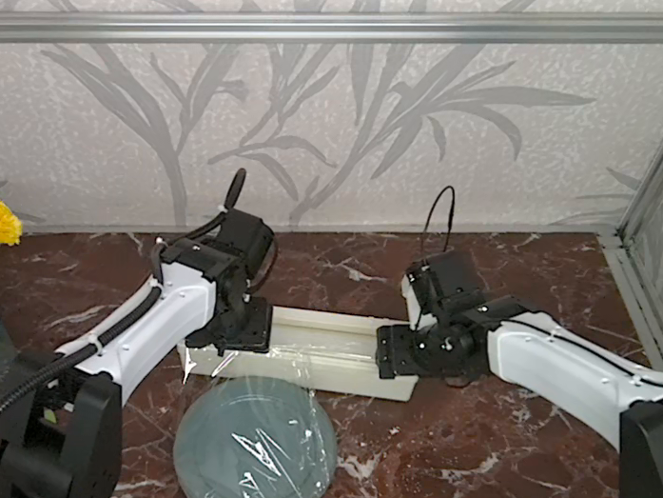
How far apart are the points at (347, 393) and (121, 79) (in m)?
0.573
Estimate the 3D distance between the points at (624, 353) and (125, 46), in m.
0.879
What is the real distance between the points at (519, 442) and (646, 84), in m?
0.574
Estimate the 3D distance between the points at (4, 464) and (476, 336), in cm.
44.8
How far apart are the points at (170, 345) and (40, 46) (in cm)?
57.5
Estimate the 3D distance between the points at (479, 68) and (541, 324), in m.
0.522
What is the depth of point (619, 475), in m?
0.533
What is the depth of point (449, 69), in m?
1.037
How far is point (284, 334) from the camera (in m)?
1.006
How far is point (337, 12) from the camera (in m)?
0.968
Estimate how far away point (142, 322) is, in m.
0.621
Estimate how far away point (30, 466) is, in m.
0.559
